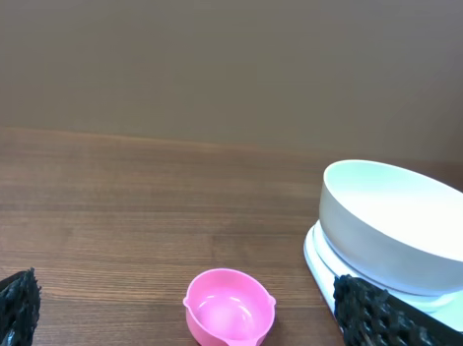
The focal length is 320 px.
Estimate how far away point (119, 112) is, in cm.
58.3
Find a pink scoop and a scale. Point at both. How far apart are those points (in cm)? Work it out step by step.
Pink scoop: at (228, 301), depth ≈ 29.4 cm
Scale: at (453, 308), depth ≈ 30.3 cm
Gap in the image plane ≈ 21.8 cm
Depth gap = 30.3 - 29.4 = 0.9 cm
Total distance = sqrt(gap in the image plane^2 + depth gap^2) = sqrt(21.8^2 + 0.9^2) = 21.8 cm
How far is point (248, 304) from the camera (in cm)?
28.9
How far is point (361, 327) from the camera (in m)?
0.086
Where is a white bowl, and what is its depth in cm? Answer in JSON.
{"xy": [412, 231], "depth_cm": 37.3}
